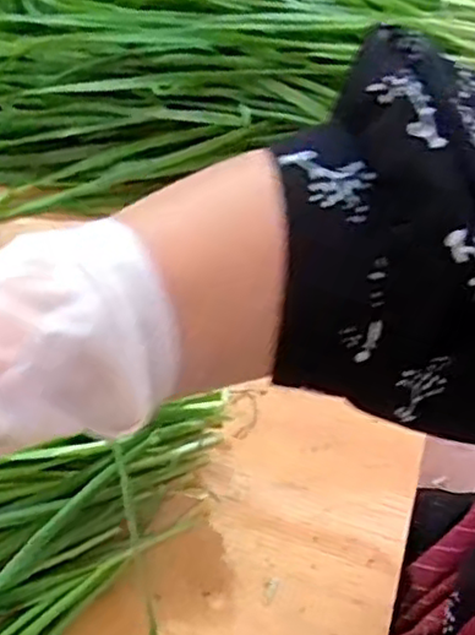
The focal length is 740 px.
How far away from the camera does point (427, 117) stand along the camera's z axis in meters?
0.216

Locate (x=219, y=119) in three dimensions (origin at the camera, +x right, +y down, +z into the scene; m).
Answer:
(-0.013, -0.123, 0.498)

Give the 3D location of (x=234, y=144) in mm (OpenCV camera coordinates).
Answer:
(-3, -109, 502)

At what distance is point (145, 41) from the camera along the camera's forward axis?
50.6 centimetres

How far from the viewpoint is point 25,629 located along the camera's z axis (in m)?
0.355

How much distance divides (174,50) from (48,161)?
111 millimetres

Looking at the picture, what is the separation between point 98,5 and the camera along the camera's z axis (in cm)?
53.3

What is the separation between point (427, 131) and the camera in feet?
0.701

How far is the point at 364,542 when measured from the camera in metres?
0.414

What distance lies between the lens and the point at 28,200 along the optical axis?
50.8 cm

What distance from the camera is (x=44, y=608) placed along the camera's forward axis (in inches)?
14.06

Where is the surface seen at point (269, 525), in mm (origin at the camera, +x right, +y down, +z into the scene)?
(18, 120, 413)

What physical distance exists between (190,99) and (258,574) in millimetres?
304

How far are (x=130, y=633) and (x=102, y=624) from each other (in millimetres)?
17

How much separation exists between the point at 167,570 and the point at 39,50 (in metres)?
0.353

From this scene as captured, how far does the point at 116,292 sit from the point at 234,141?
0.339 m

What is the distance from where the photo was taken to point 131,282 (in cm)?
18.2

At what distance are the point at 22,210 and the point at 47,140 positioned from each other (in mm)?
52
